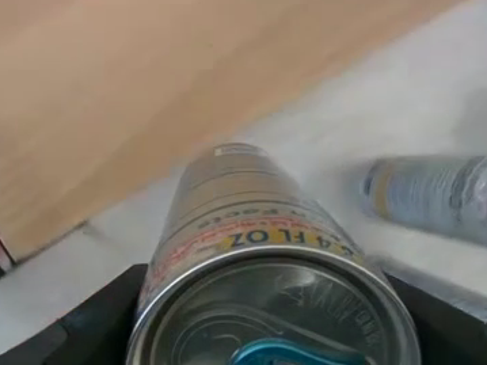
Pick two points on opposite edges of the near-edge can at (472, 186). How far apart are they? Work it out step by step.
Physical size ≈ 4.7 cm
Edge pixels: (471, 156), (475, 242)
Size in pixels = √((475 - 471)² + (242 - 156)²) = 86 px
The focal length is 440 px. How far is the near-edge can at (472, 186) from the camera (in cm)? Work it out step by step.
Depth = focal length · physical size / size in pixels = 440 · 4.7 / 86 = 24.0 cm
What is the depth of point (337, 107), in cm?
37.6
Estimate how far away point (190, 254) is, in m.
0.077
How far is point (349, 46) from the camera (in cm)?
22.3
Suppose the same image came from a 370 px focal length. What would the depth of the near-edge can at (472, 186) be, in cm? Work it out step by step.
Depth = focal length · physical size / size in pixels = 370 · 4.7 / 86 = 20.2 cm
